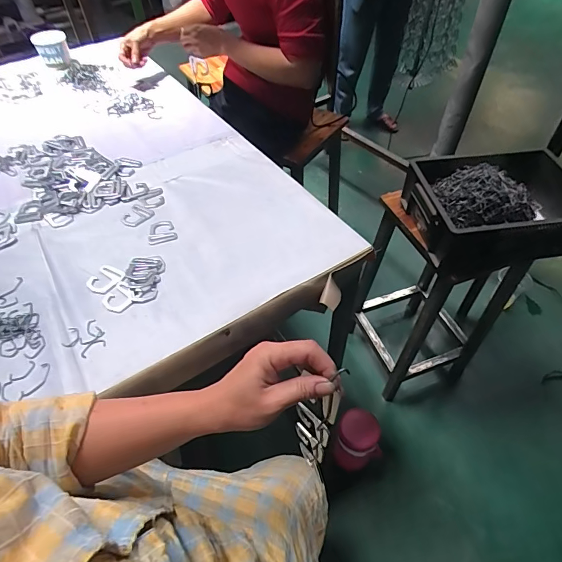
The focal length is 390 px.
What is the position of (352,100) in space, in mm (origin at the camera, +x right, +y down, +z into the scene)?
(420, -1064, 2292)

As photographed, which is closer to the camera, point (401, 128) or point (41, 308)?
point (41, 308)

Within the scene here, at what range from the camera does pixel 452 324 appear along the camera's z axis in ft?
4.474

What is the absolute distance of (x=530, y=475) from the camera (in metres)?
1.099

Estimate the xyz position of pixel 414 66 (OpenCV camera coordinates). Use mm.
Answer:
(680, -1091, 1979)

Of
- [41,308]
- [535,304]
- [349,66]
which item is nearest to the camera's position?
[41,308]

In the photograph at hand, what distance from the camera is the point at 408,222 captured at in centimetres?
92.3

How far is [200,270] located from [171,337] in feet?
0.434

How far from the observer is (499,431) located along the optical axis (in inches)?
46.87

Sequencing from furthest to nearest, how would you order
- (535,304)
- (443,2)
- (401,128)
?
(401,128), (443,2), (535,304)

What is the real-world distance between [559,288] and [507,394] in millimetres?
546

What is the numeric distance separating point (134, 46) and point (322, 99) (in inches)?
45.88

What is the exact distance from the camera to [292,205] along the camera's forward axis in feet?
2.379

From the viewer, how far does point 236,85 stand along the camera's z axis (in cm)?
105.8

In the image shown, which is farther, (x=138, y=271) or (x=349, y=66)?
(x=349, y=66)

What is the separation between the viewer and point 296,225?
2.302 ft

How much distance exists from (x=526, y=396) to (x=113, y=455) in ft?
4.429

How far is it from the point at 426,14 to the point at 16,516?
220.0 centimetres

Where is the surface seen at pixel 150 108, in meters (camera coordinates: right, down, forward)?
(-0.319, -0.423, 0.953)

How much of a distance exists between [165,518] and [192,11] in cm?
120.5

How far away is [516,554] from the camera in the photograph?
3.369 ft

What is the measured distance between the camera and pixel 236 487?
20.97 inches

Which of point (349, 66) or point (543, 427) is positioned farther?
point (349, 66)
